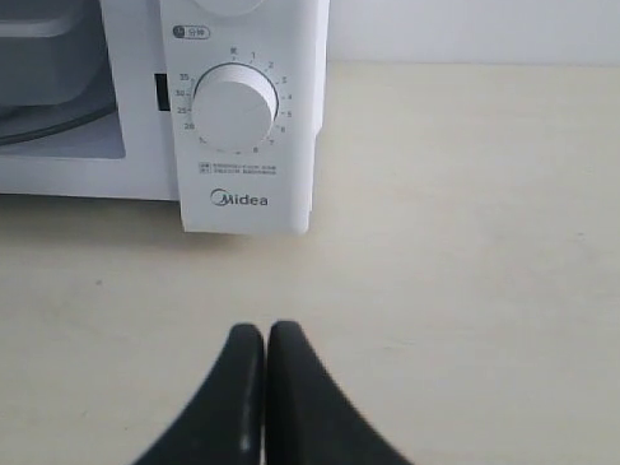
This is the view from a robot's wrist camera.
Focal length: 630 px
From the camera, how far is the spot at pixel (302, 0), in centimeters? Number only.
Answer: 30.2
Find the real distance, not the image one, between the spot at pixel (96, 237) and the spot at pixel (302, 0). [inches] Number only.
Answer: 8.5
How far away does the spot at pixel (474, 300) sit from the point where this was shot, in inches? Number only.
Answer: 15.1
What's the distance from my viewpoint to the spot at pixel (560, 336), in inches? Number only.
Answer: 14.3
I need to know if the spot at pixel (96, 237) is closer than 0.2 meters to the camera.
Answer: No.
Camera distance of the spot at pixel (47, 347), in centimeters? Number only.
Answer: 34.1
